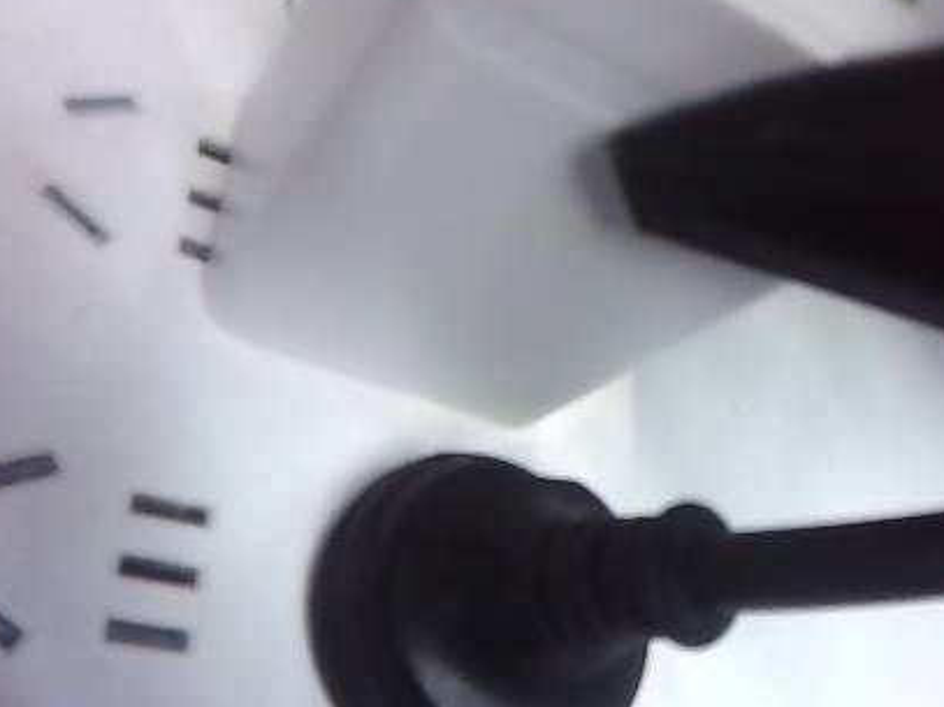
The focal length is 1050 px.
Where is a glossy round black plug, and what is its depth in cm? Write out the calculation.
Pixel: (460, 624)
Opposite edges: (309, 586), (643, 666)
Apparent span = √((643 - 309)² + (666 - 586)²) = 343 px
Real span ≈ 3.5 cm
Depth = focal length · real span / apparent span = 1050 · 3.5 / 343 = 10.7 cm
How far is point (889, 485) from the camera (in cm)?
20.2
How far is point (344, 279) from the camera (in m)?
0.100
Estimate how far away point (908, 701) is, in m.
0.189
